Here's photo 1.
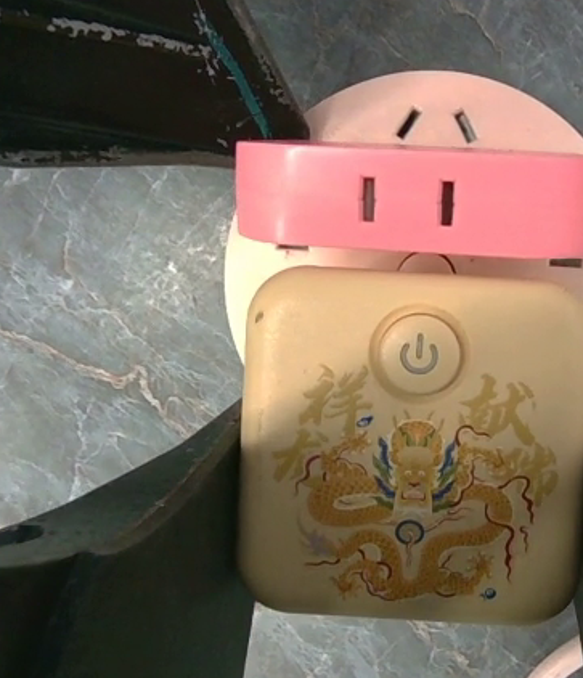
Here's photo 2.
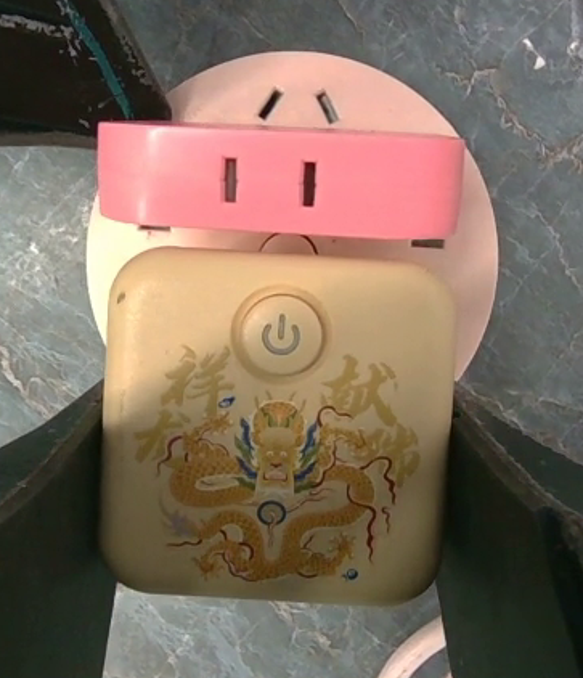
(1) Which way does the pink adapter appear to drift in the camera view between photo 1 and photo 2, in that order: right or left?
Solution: Left
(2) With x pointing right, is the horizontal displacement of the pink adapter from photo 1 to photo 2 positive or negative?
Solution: Negative
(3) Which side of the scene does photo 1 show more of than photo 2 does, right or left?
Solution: Left
